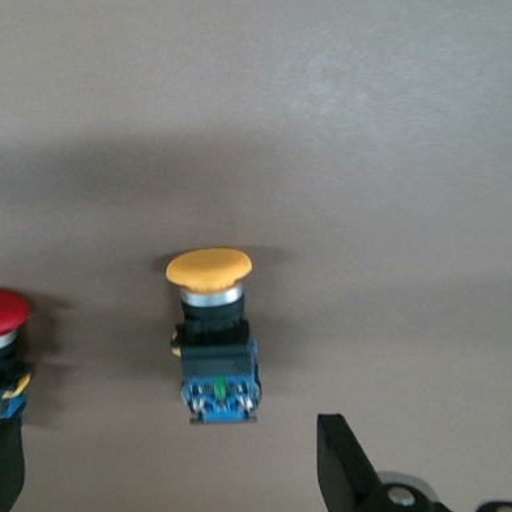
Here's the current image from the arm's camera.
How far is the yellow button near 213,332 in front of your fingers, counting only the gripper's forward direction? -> 7 centimetres
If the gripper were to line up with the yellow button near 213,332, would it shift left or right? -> Right
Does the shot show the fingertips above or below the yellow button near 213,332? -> Below
